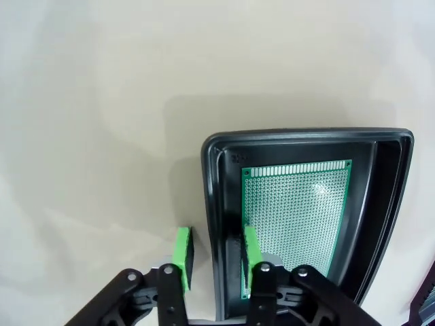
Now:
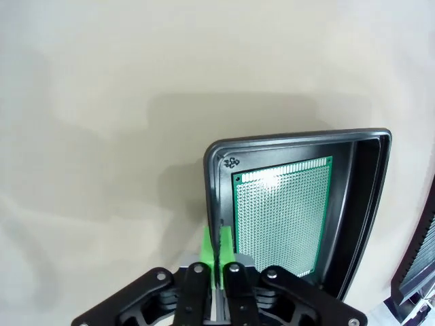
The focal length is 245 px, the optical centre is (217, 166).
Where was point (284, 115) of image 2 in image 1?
[274, 81]
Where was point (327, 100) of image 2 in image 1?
[328, 70]
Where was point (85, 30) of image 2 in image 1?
out of view
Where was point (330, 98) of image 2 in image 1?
[332, 68]
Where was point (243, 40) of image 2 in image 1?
out of view
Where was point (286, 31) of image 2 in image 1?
out of view
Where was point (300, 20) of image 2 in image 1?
out of view
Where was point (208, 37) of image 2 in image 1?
out of view
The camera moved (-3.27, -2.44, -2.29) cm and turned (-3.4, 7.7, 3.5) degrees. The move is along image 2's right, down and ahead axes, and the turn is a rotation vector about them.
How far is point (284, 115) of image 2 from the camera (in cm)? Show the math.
Same point in image 1: (274, 81)
Lens distortion: too large to triangulate
Depth ≈ 15.7 cm
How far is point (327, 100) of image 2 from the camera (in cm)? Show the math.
Same point in image 1: (328, 70)
Lens distortion: too large to triangulate
Depth ≈ 16.1 cm
